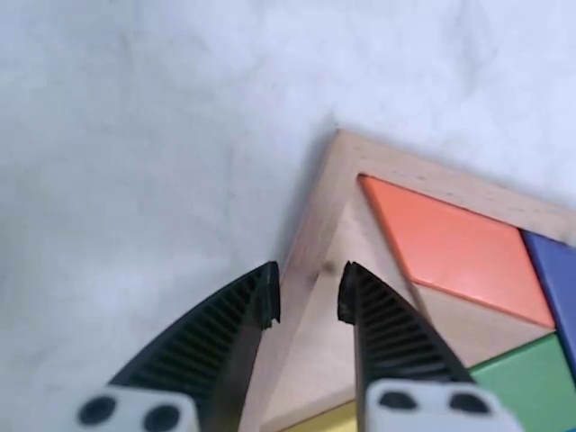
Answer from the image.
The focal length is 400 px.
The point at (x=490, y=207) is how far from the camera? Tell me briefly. It's roughly 11.6 cm from the lens.
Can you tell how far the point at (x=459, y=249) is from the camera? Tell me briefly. Its depth is about 11.7 cm.
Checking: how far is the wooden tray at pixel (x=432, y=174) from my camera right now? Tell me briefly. Roughly 11.5 cm from the viewpoint.
